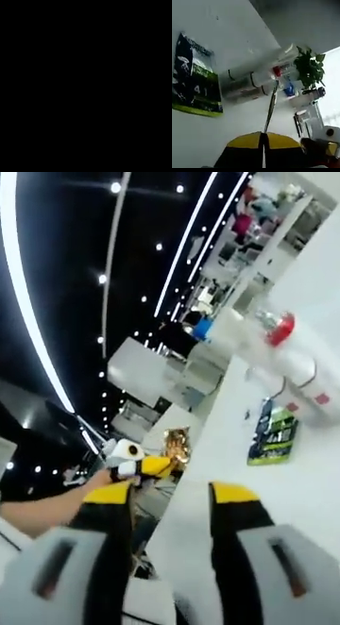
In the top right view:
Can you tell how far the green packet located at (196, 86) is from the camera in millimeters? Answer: 239 mm
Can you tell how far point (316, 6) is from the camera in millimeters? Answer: 2478 mm
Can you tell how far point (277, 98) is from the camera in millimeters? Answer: 721 mm
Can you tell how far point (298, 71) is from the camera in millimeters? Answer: 1058 mm
